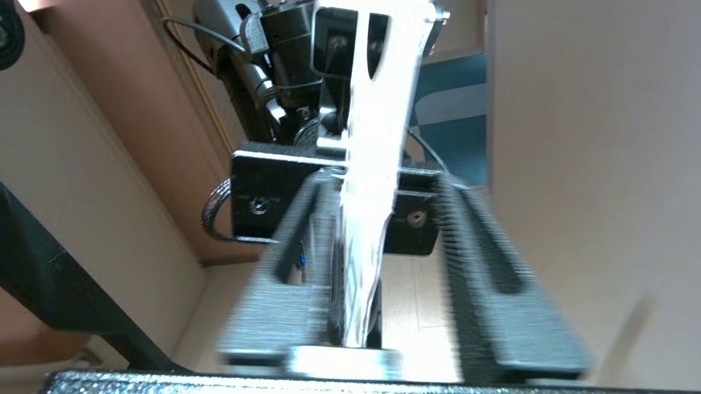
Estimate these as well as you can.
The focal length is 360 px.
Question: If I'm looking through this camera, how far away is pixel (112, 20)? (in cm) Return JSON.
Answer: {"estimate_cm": 110.0}

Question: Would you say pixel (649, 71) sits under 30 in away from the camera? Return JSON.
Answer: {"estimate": true}

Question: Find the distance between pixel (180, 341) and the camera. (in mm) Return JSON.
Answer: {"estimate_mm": 1355}

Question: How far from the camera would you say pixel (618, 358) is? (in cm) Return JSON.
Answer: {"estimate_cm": 57.0}

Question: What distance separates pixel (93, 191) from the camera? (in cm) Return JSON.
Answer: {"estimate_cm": 117.1}

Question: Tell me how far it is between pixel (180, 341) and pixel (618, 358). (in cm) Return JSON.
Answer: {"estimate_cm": 137.4}

